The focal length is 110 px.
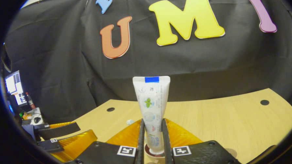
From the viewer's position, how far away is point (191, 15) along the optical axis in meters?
0.400

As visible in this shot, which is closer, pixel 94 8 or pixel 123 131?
pixel 123 131

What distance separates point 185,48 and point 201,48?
0.272 ft

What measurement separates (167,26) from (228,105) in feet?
1.840

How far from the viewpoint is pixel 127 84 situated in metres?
0.657

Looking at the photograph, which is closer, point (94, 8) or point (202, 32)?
point (202, 32)

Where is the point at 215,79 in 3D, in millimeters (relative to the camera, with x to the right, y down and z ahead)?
(332, -5, 427)

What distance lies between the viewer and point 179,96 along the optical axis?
1.777 ft

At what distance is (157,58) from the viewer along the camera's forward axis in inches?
21.33

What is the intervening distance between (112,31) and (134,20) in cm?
21.3

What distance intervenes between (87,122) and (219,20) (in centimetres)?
92.1

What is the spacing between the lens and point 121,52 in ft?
2.159

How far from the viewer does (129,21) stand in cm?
59.5

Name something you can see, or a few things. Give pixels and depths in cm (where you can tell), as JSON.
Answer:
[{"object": "white toothpaste tube", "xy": [151, 104], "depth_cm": 11.0}, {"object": "pale cup", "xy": [156, 156]}]

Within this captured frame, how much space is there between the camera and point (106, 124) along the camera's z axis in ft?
1.506

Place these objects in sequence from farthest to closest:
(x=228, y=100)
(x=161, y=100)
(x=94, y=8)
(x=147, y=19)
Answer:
1. (x=94, y=8)
2. (x=147, y=19)
3. (x=228, y=100)
4. (x=161, y=100)

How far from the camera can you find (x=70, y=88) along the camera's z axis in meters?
0.763

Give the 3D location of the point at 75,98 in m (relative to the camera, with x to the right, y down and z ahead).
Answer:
(-0.647, 0.182, 0.795)
